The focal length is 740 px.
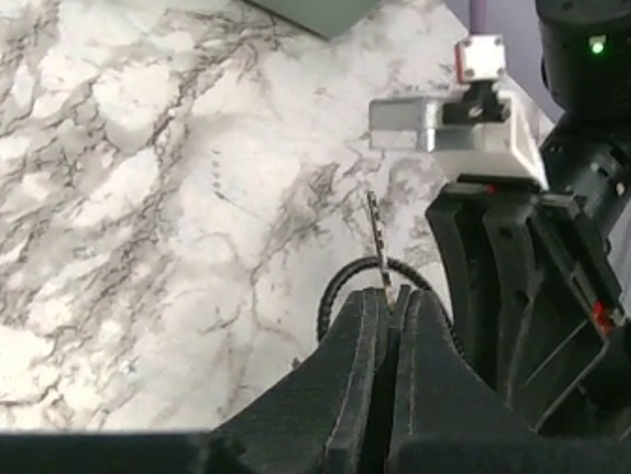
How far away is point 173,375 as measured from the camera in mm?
425

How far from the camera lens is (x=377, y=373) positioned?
0.10 m

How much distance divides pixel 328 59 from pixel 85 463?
605 millimetres

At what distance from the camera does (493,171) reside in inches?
13.10

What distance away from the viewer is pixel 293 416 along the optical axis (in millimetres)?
84

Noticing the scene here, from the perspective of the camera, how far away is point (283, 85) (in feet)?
1.89

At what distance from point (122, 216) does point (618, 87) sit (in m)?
0.29

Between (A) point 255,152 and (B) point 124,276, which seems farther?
(A) point 255,152

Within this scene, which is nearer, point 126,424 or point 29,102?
point 126,424

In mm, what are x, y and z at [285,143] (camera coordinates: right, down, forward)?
(-21, -69, 549)

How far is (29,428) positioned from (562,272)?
26.4cm

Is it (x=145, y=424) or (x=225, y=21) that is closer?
(x=145, y=424)

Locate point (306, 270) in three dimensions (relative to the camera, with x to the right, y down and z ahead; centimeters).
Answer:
(-0.5, 2.3, 50.6)

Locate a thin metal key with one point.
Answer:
[379,240]

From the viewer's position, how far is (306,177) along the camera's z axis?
1.786 ft

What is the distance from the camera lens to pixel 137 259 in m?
0.45

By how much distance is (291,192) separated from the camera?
53.0 cm

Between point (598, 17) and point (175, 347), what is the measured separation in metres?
0.29
